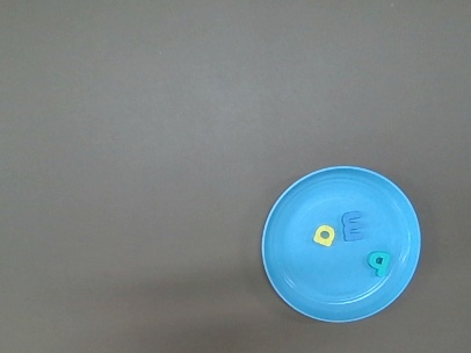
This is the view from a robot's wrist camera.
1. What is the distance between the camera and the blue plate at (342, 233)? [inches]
The blue plate at (342, 233) sits about 22.5 in away.
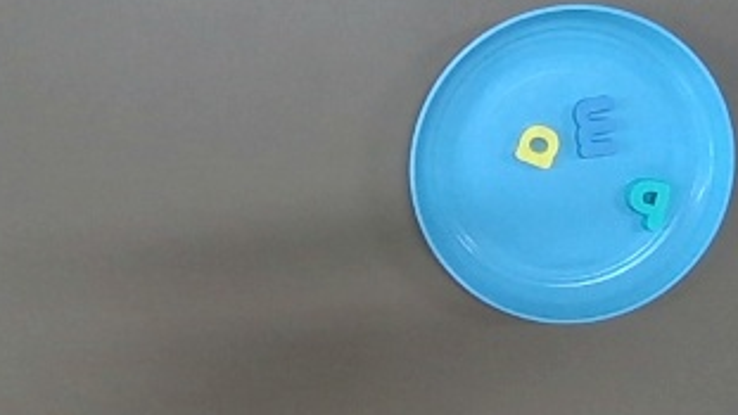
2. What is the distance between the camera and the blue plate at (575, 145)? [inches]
The blue plate at (575, 145) sits about 22.5 in away.
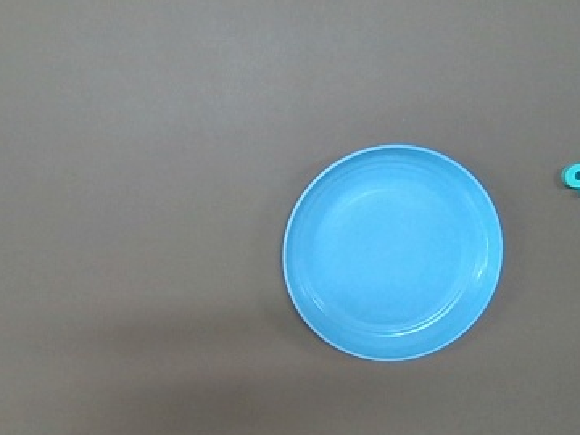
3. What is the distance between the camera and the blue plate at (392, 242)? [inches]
The blue plate at (392, 242) sits about 22.7 in away.
